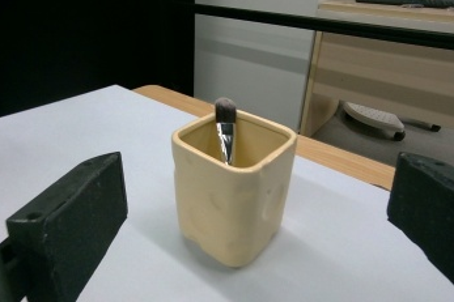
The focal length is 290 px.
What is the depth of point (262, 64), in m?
1.56
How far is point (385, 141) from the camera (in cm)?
171.4
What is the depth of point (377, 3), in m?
1.34
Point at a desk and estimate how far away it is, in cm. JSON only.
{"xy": [406, 60], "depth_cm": 116.1}
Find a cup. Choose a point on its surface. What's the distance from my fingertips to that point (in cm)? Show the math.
Where the fingertips would meet: pixel (253, 161), depth ≈ 11.2 cm
Cup: pixel (232, 184), depth ≈ 19.2 cm
Ahead = object depth − fingertip depth = 19.2 − 11.2 = 8.0 cm
Right of the fingertips ≈ -0.8 cm
Down from the fingertips ≈ 2.1 cm
Straight-line distance = √(ahead² + right² + down²) = √(8.0² + (-0.8)² + 2.1²) = 8.3 cm
